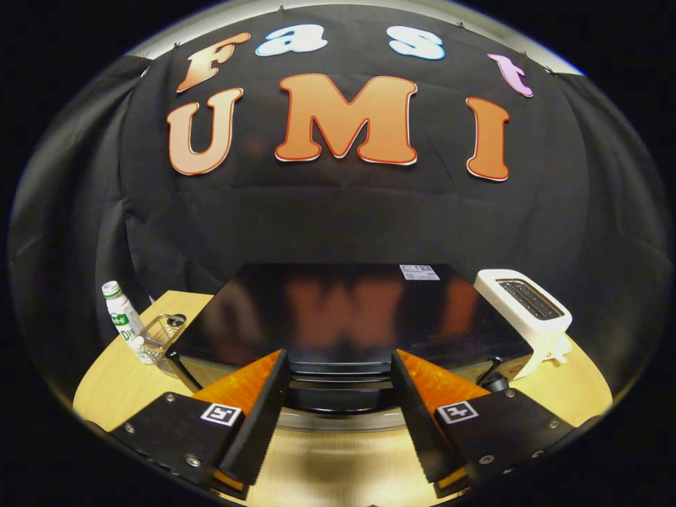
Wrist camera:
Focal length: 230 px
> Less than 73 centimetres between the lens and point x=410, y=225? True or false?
true
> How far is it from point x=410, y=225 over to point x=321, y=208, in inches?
9.4
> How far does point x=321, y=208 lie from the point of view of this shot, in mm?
577
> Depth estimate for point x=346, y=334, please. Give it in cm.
16.2
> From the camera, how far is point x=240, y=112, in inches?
18.4
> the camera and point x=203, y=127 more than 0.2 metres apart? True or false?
true
